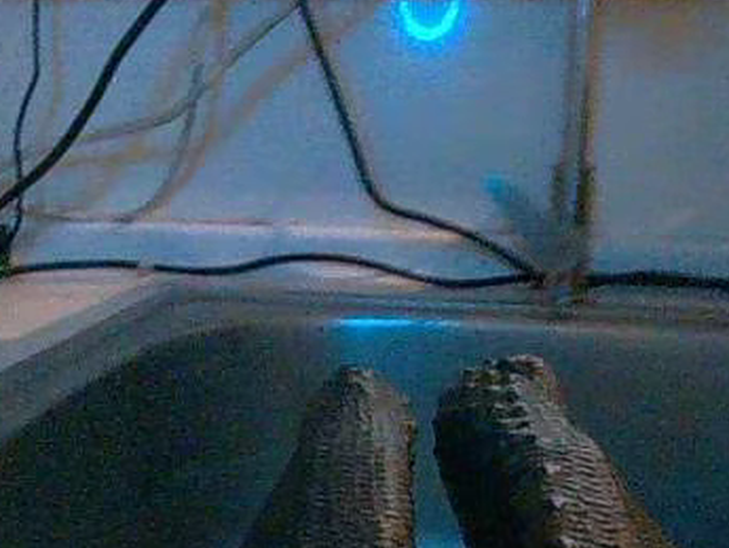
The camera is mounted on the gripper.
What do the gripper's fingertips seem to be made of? They look like they are made of a ridged, rubbery or plastic material.
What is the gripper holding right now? The gripper doesn't appear to be holding anything.
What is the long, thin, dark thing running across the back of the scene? A black cable
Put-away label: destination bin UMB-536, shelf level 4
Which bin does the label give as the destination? The label gives bin UMB-536 as the destination.
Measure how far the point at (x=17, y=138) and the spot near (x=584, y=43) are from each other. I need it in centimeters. 39.3 cm.
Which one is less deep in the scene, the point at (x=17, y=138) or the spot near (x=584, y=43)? The spot near (x=584, y=43).
